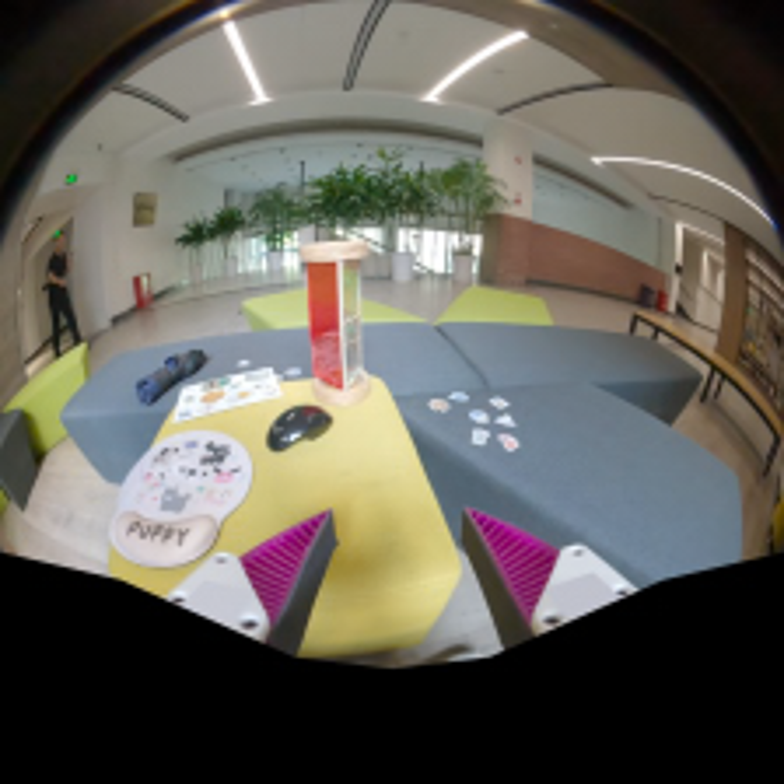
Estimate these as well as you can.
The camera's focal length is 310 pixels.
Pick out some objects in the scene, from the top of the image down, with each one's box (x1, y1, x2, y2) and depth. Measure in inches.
- green potted plant: [371, 147, 441, 284]; 136.0 in
- green potted plant: [438, 158, 508, 284]; 139.2 in
- green potted plant: [248, 186, 308, 270]; 197.4 in
- green potted plant: [210, 206, 245, 273]; 191.4 in
- green potted plant: [175, 217, 210, 284]; 183.5 in
- red display tower: [301, 242, 371, 406]; 15.2 in
- sticker sheet: [172, 368, 284, 424]; 20.0 in
- dark blue folded umbrella: [136, 368, 175, 406]; 23.0 in
- black computer mouse: [266, 406, 332, 452]; 16.1 in
- small sticker: [472, 427, 490, 444]; 19.6 in
- sticker sheet: [108, 430, 252, 567]; 10.9 in

